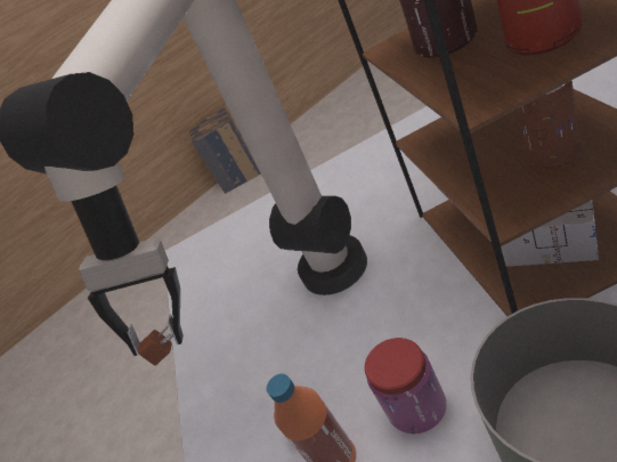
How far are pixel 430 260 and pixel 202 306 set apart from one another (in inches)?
17.93

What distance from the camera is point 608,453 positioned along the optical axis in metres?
0.57

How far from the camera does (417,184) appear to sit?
1066mm

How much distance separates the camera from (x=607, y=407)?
2.001 feet

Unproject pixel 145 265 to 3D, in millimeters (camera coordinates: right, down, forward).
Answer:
(-186, 39, 606)

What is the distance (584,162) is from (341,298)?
0.42 m

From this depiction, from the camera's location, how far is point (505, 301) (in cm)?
76.9

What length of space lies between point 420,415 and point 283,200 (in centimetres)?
37.7

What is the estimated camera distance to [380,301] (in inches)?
34.42

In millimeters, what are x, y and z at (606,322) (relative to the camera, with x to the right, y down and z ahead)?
(330, 101, 601)

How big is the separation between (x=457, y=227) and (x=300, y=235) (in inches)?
10.76

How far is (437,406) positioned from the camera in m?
0.66

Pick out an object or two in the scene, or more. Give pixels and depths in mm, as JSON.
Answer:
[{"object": "bottle", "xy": [311, 428], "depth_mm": 612}, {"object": "charger", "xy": [155, 347], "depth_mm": 649}, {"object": "jar", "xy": [448, 9], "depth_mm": 643}]

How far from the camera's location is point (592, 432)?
0.60 m

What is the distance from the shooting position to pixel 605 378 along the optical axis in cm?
63.5
